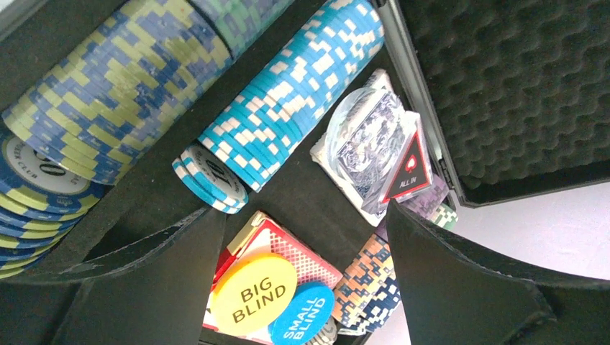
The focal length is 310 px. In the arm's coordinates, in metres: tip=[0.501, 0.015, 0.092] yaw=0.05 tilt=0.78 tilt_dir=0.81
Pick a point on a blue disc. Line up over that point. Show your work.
Blue disc: at (297, 325)
Spot straight below the gripper: (276, 188)
Error right in the picture ≈ 0.006 m
Error up in the picture ≈ -0.095 m
Picture right, in the arm's axes = (cos(yaw), sin(yaw)) = (cos(0.05), sin(0.05)) = (0.999, 0.050)
Picture up, in the arm's axes = (-sin(yaw), cos(yaw)) = (-0.050, 0.999)
Move = error right × picture right + error up × picture up = 0.006 × (0.999, 0.050) + (-0.095) × (-0.050, 0.999) = (0.011, -0.095) m
New position = tip + move = (0.501, 0.015) + (0.011, -0.095) = (0.512, -0.080) m
Length of the move = √(0.011² + (-0.095)²) = 0.096 m
Lined up before the move (within 0.02 m)? 0.096 ≥ 0.02, so no
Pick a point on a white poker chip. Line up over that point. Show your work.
White poker chip: at (216, 179)
Spot straight below the gripper: (276, 188)
Error right in the picture ≈ -0.037 m
Error up in the picture ≈ 0.021 m
Picture right, in the arm's axes = (cos(yaw), sin(yaw)) = (cos(0.05), sin(0.05)) = (0.999, 0.050)
Picture up, in the arm's axes = (-sin(yaw), cos(yaw)) = (-0.050, 0.999)
Move = error right × picture right + error up × picture up = -0.037 × (0.999, 0.050) + 0.021 × (-0.050, 0.999) = (-0.038, 0.019) m
New position = tip + move = (0.501, 0.015) + (-0.038, 0.019) = (0.463, 0.034) m
Length of the move = √((-0.038)² + 0.019²) = 0.042 m
Lined up before the move (within 0.02 m)? 0.042 ≥ 0.02, so no
